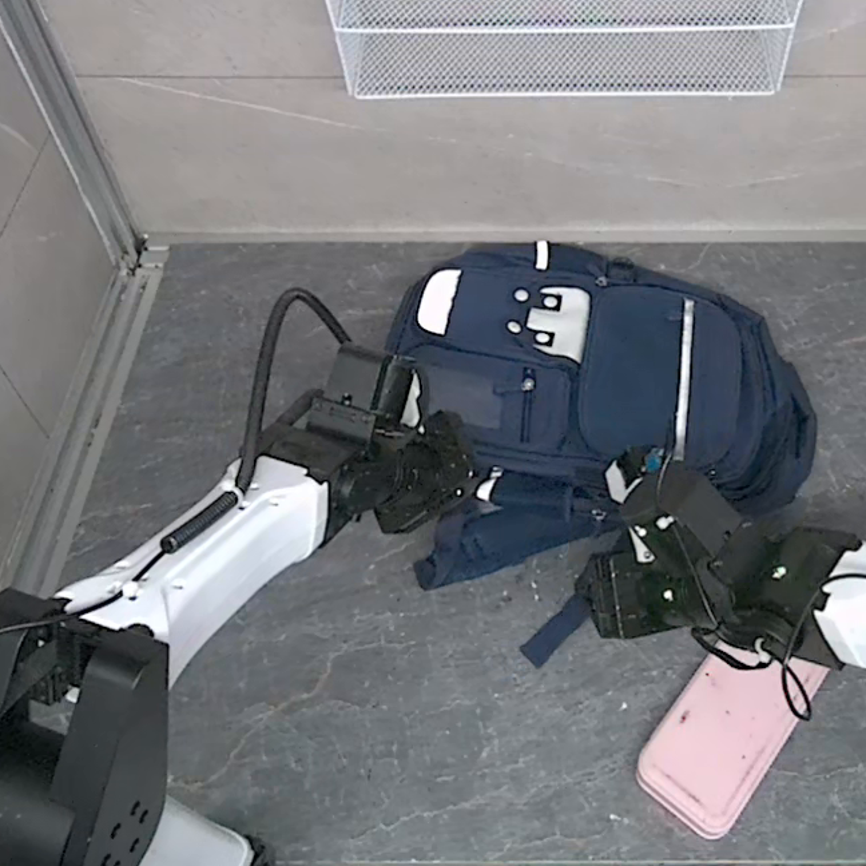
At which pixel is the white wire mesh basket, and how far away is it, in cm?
(412, 24), 95.6 cm
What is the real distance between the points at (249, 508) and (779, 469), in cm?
53.8
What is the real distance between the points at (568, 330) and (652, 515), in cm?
40.3
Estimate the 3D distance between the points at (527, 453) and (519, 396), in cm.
9.5
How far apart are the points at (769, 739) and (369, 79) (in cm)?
71.6
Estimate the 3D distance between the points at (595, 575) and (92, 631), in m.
0.411
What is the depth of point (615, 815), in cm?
80.9
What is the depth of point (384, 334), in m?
1.046
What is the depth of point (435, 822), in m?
0.809
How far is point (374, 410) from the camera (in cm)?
71.3
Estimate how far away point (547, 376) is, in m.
1.007
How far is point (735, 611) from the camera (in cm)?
64.9
